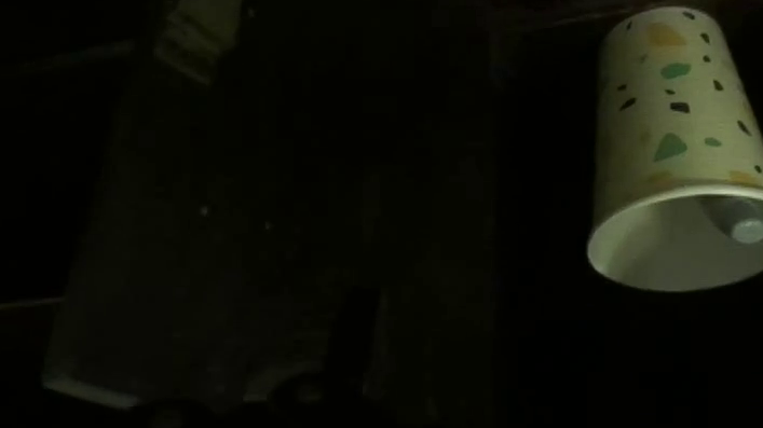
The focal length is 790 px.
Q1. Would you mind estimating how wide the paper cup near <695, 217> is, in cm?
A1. Approximately 7.5 cm.

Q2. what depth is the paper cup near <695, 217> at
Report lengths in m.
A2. Approximately 0.344 m.

